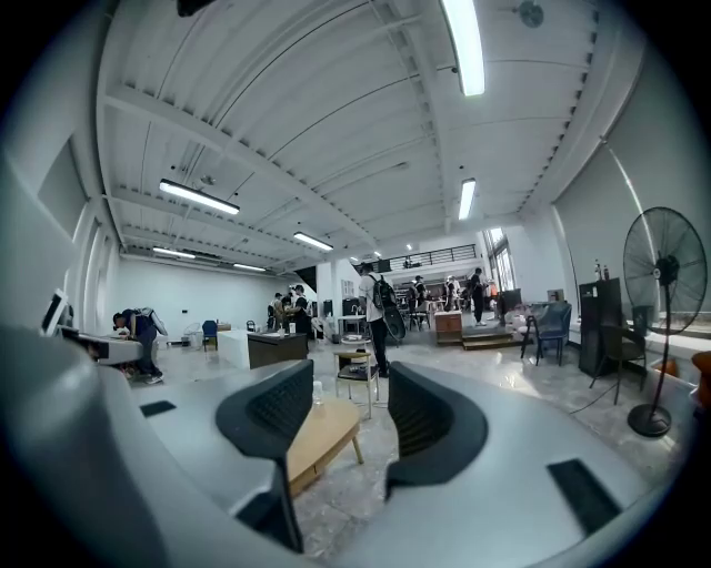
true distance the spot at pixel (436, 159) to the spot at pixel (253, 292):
6.04 m
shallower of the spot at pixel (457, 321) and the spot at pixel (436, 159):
the spot at pixel (436, 159)
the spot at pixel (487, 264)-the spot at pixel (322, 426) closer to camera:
the spot at pixel (322, 426)
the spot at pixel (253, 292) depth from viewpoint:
5.27 m
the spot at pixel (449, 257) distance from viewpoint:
4.60 m
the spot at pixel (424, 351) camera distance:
3.32 m
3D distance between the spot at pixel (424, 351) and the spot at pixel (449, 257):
2.88 m
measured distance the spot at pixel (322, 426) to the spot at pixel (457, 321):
3.59 m
